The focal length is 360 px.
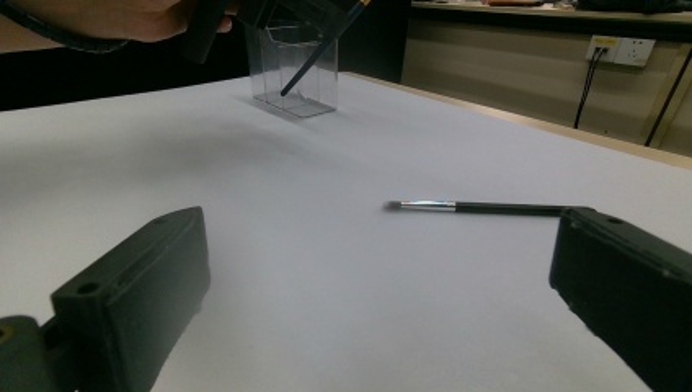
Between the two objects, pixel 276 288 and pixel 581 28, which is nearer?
pixel 276 288

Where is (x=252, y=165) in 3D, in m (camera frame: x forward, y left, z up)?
(0.329, 0.086, 0.028)

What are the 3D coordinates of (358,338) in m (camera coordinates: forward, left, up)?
(0.172, -0.006, -0.069)

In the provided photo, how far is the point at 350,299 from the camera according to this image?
19.3 centimetres

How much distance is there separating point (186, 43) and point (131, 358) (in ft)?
1.060

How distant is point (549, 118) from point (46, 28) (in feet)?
5.132

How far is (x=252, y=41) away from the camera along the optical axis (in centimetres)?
45.7

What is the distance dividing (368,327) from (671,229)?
9.03 inches

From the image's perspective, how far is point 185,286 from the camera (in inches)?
3.00

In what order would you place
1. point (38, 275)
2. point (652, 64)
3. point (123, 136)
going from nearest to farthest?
point (38, 275)
point (123, 136)
point (652, 64)

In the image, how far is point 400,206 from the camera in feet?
0.876

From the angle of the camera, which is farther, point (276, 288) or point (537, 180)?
point (537, 180)

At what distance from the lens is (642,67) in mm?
1159

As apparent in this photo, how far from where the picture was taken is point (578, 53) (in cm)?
126.0

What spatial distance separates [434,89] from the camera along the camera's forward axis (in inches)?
67.52

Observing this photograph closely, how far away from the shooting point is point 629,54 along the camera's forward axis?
3.775ft

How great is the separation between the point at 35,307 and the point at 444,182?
284 millimetres
